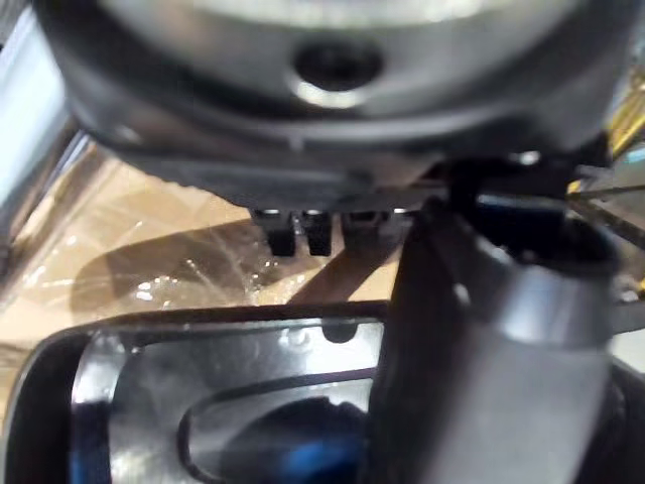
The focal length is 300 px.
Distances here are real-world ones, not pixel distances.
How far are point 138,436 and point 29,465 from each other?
0.041 meters

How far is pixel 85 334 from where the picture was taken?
0.442 ft

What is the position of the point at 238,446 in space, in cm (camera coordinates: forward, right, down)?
(15.4, -4.9, 9.4)

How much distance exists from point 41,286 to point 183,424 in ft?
0.332

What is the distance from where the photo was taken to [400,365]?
6.1 centimetres

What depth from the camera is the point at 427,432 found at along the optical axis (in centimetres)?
5.1

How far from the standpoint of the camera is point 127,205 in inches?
6.11

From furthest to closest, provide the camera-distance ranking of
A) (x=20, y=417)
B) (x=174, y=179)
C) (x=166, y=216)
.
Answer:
(x=166, y=216) → (x=20, y=417) → (x=174, y=179)

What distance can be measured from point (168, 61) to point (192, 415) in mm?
159

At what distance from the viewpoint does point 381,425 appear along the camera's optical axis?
67 mm

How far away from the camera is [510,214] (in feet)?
0.169

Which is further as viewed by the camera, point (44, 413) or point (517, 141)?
point (44, 413)

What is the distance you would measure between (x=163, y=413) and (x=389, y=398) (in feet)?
0.449

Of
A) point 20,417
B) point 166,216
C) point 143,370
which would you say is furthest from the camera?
point 166,216

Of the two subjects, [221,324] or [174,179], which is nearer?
[174,179]

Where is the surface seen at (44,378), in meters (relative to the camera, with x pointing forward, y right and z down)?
(0.128, -0.124, 0.050)

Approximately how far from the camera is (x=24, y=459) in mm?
116

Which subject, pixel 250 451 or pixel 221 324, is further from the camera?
pixel 250 451

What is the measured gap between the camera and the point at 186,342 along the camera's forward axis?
5.76 inches

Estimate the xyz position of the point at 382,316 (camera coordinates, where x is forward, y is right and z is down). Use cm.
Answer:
(14.2, 2.2, 2.6)

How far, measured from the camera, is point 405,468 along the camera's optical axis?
0.184ft

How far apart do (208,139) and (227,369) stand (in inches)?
5.06

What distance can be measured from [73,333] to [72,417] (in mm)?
44
